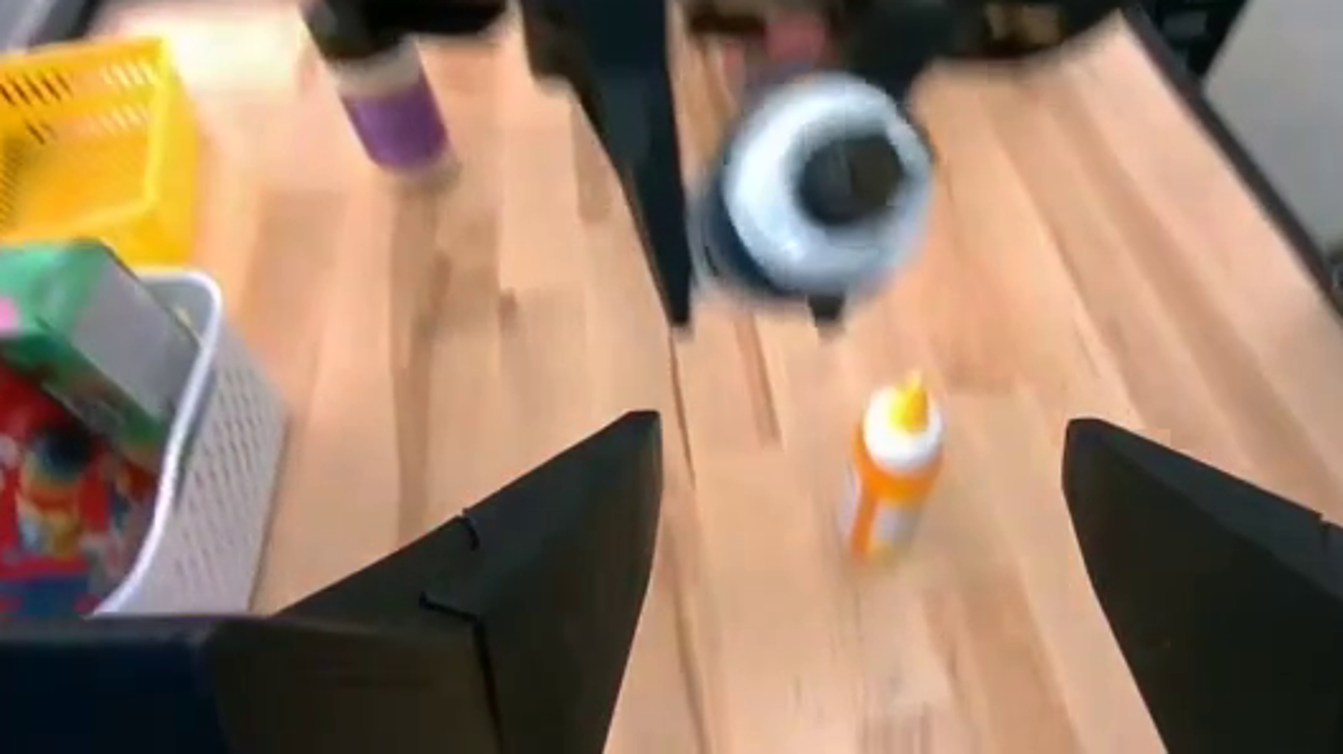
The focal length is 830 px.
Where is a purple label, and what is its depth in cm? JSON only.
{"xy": [397, 123], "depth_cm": 43.9}
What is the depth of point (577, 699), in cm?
7.7
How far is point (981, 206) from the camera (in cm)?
49.0
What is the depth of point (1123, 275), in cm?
46.3
